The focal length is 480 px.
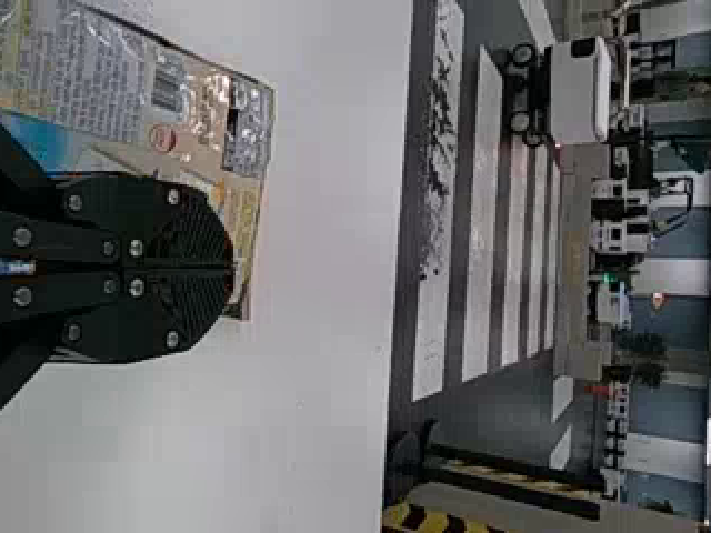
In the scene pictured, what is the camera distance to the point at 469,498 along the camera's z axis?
7.722ft

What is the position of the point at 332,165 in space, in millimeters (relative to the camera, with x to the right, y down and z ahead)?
(-23, -101, 484)

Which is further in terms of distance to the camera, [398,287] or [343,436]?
[398,287]

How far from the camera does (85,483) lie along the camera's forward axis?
0.29m

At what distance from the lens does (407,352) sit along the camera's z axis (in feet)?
7.80

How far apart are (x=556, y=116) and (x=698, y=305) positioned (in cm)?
1146.8

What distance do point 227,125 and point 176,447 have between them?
22.0 centimetres

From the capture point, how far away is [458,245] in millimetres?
2916

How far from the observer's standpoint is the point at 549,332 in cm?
570.2

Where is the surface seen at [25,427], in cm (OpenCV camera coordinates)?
(-17.2, 8.4, 26.0)

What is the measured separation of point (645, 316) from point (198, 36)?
14.84m

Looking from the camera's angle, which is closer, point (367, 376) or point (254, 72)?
point (254, 72)

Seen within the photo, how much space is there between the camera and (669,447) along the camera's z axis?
479.39 inches

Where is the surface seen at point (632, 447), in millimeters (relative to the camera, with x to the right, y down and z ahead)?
(7494, 4919, 12601)

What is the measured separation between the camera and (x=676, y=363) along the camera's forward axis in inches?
483.26

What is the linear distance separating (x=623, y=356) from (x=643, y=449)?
250.1 cm

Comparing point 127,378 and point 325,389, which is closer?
point 127,378

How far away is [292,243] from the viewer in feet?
1.43

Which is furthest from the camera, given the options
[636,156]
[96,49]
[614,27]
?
[636,156]

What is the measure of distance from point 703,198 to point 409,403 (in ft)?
44.45

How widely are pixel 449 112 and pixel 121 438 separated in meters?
2.70

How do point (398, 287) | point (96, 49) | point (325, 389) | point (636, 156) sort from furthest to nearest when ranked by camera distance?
point (636, 156)
point (398, 287)
point (325, 389)
point (96, 49)

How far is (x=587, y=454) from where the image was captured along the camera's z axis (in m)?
9.94
